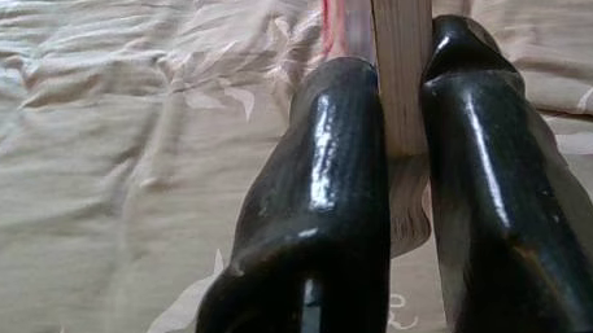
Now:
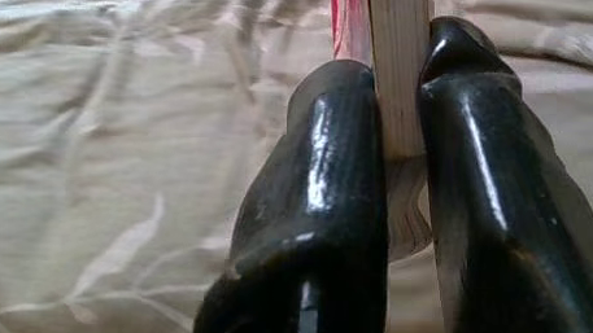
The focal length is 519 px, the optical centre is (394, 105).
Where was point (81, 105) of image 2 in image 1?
[137, 156]
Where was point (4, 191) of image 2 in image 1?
[70, 243]
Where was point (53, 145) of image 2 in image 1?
[113, 196]
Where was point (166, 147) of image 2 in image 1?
[223, 202]
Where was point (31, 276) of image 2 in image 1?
[99, 330]
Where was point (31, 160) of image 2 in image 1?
[94, 212]
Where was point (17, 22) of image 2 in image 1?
[75, 72]
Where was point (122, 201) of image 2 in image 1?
[183, 256]
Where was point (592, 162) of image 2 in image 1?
out of view
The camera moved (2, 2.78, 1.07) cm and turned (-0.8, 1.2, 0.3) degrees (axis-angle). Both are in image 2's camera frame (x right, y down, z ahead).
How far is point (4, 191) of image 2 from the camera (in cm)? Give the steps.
Same point in image 1: (70, 243)
Lens distortion: too large to triangulate
Depth by eye ≈ 26.2 cm
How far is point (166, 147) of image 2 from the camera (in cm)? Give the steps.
Same point in image 1: (223, 202)
Lens distortion: small
Corrected for the turn = (223, 202) rotated by (0.8, -1.2, -0.3) degrees = (212, 196)
Parallax in y = 196 - 147 = 49 px
Pixels from centre = 196 - 105 = 91 px
Depth = (focal length × move down - pixels from centre × move ahead) / parallax = (519 × 2.78 - 91 × 1.07) / 49 = (1442.82 - 97.37) / 49 = 1345.45 / 49 = 27.5 cm
